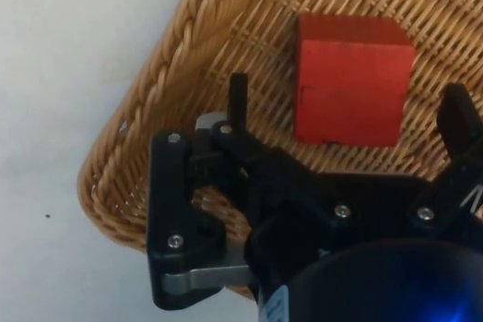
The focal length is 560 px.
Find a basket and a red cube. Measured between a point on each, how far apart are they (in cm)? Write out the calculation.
Basket: at (482, 5), depth ≈ 28.3 cm
Red cube: at (355, 59), depth ≈ 23.9 cm
Offset in the image plane ≈ 7.8 cm
Depth offset = 28.3 - 23.9 = 4.4 cm
Distance = √(offset in the image plane² + depth offset²) = √(7.8² + 4.4²) = 9.0 cm
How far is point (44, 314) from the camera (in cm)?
40.9
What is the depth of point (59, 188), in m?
0.352
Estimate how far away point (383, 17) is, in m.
0.284
